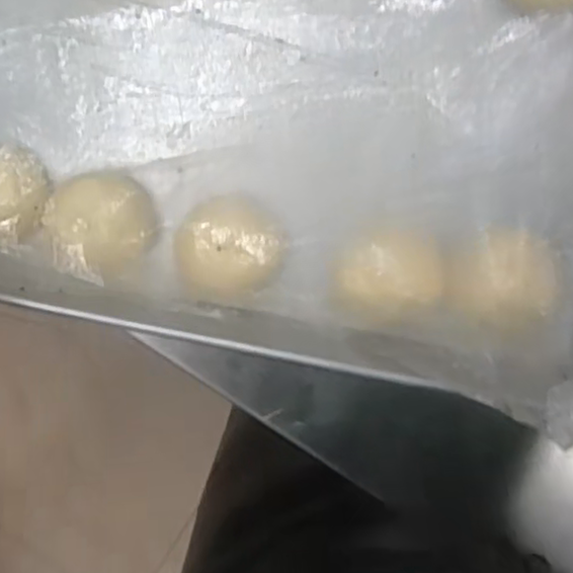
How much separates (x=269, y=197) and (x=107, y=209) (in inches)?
4.20

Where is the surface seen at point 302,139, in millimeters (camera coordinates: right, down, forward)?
(10, -101, 450)

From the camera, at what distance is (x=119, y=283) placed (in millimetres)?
437

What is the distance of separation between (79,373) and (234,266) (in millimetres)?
1089

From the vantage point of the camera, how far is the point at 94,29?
17.78 inches

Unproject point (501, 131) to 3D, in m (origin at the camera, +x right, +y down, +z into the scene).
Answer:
(0.134, -0.100, 0.429)

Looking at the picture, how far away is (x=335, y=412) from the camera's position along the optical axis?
487 mm

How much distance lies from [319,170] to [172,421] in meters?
1.055

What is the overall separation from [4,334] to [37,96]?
40.72 inches

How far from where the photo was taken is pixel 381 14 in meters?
0.429

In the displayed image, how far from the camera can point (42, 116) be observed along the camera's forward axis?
1.494 ft

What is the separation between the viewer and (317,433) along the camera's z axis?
1.625 ft

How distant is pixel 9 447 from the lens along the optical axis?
1472 mm

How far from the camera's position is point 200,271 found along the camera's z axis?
0.432 m

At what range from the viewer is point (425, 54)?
1.421 feet

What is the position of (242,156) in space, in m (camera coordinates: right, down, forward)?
(-0.031, -0.090, 0.453)

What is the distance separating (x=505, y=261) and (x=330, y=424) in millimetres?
164

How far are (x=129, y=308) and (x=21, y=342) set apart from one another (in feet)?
3.389
